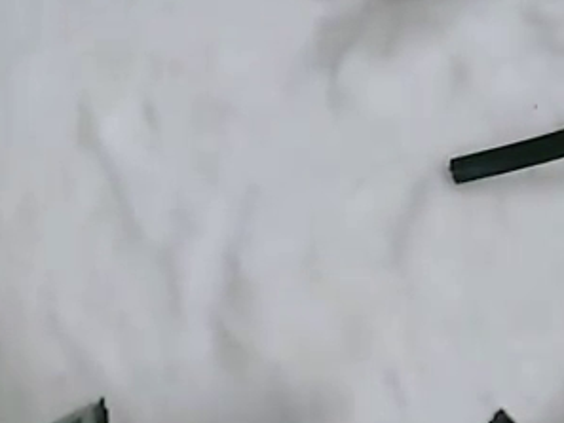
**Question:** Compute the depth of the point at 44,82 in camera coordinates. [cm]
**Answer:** 17.8 cm

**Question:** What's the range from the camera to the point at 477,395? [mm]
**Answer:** 153 mm

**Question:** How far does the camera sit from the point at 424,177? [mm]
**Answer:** 164 mm

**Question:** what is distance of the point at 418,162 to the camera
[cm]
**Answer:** 16.5 cm

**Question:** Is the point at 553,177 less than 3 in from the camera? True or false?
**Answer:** false

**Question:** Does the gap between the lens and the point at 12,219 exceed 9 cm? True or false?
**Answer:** true

